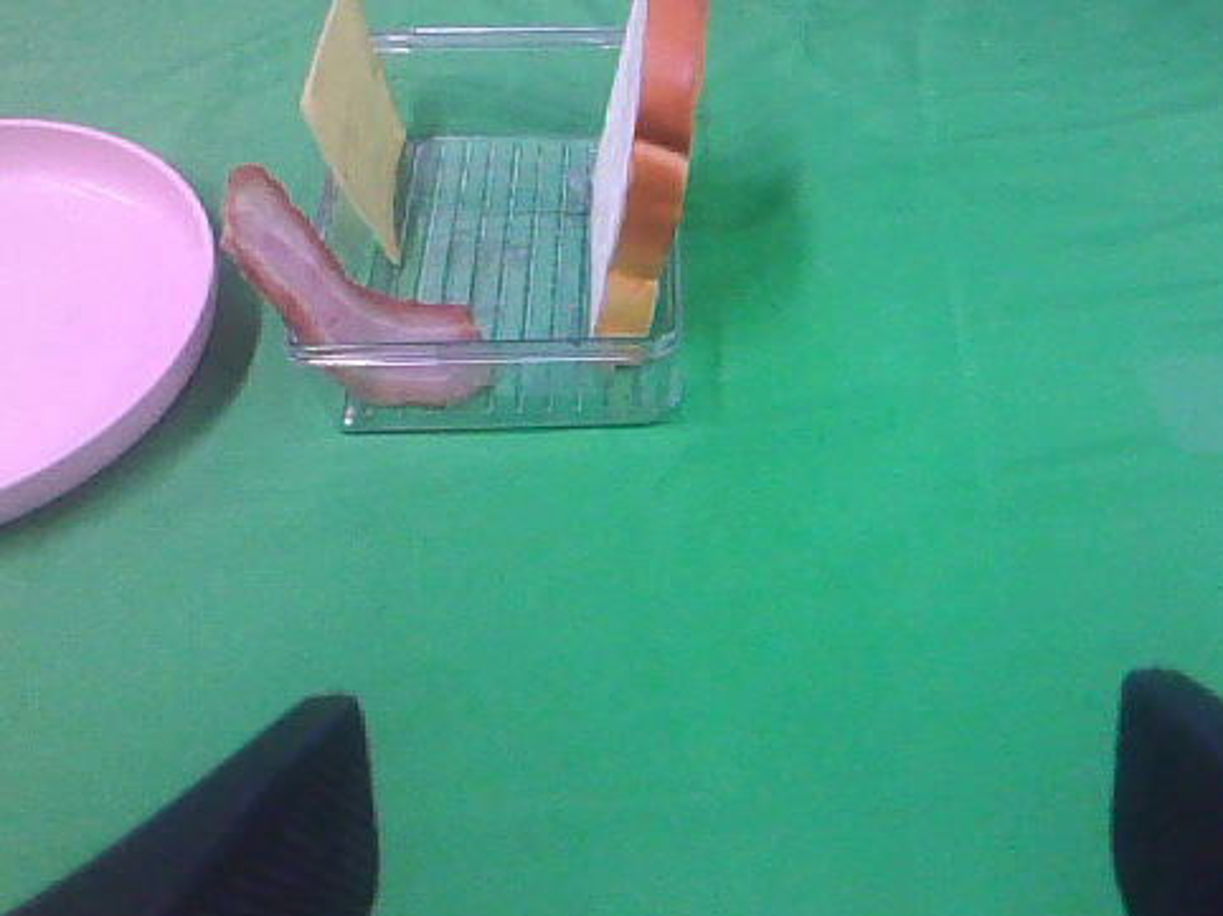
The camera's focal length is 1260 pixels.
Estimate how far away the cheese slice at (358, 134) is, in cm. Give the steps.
Real size ≈ 9.0 cm
Endpoints: (322, 31), (400, 254)
Size in the image = sqrt((400 - 322)^2 + (254 - 31)^2) = 236 px
Distance from the camera = focal length * real size / size in the image = 1260 * 9.0 / 236 = 48.1 cm
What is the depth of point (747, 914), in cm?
35.3
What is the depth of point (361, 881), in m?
0.115
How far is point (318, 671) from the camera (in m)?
0.399
